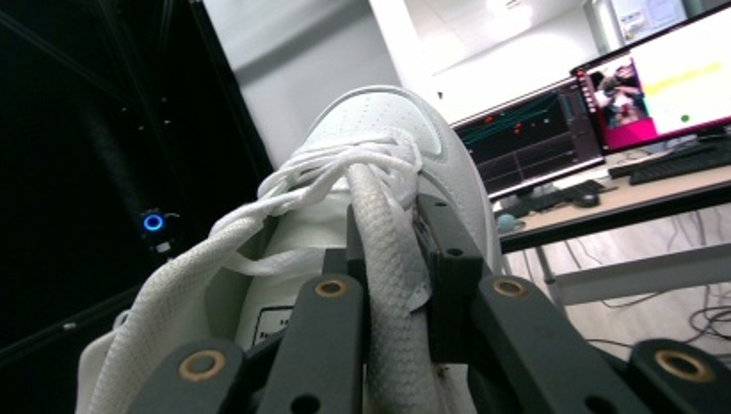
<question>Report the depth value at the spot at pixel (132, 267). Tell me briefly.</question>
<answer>Roughly 1.27 meters.</answer>
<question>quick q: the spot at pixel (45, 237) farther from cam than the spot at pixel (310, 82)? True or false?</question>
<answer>False</answer>
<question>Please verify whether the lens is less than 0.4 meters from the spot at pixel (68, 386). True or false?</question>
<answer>False</answer>
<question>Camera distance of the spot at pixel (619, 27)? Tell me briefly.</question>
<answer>Maybe 4.07 meters.</answer>
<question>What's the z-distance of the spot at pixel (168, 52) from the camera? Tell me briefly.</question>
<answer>Depth: 1.49 meters.</answer>
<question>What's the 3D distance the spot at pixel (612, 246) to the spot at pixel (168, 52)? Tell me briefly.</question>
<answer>It comes to 2.00 meters.</answer>
